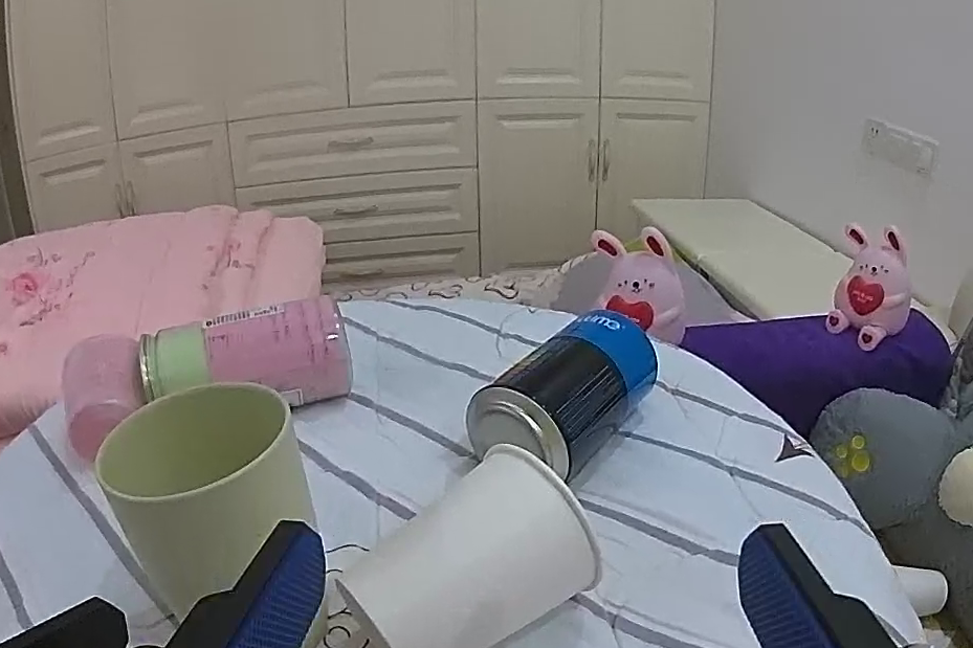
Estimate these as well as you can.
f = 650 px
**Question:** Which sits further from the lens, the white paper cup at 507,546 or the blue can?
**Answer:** blue can

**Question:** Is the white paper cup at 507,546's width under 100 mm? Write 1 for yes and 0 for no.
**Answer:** 1

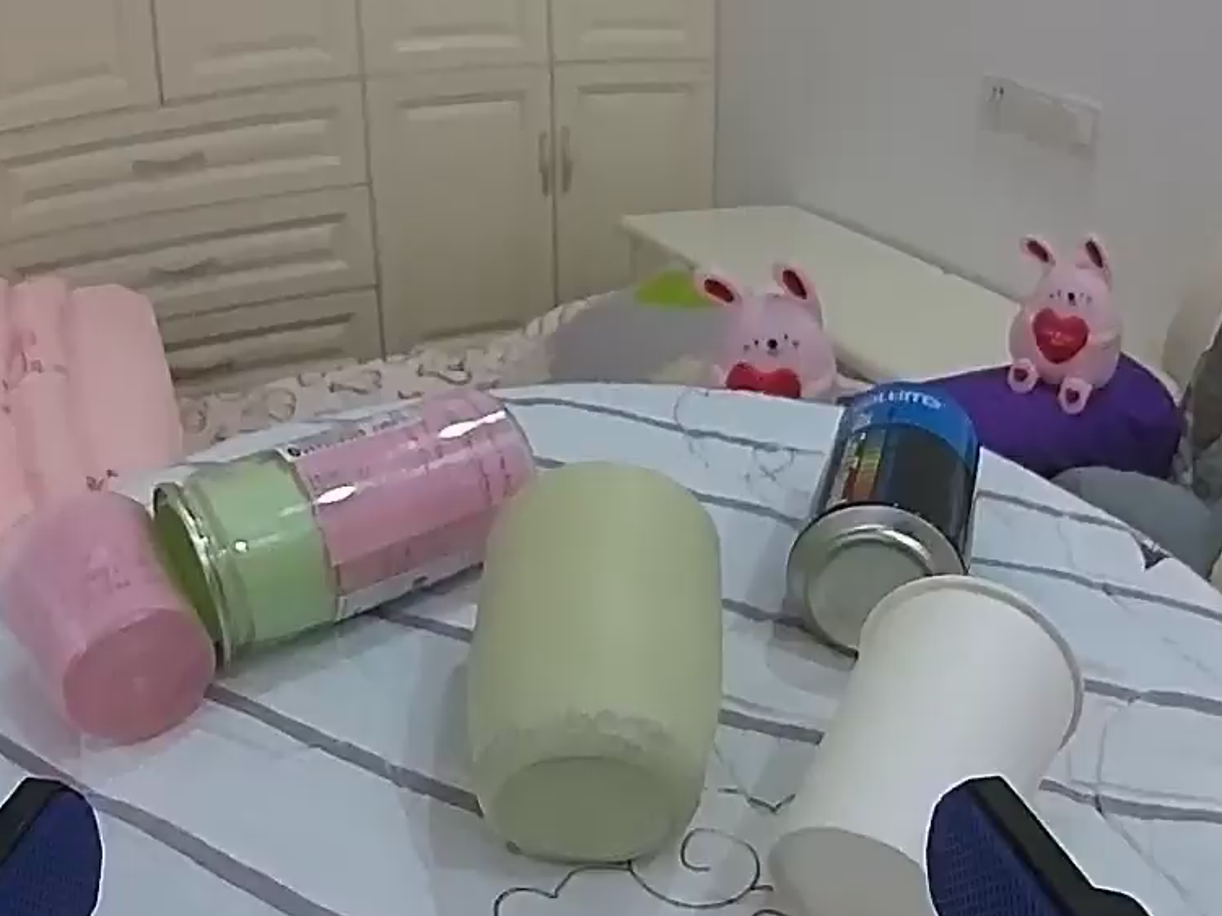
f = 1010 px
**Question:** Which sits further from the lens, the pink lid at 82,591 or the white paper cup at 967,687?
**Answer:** pink lid

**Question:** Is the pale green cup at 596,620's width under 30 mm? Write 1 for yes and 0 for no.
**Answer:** 0

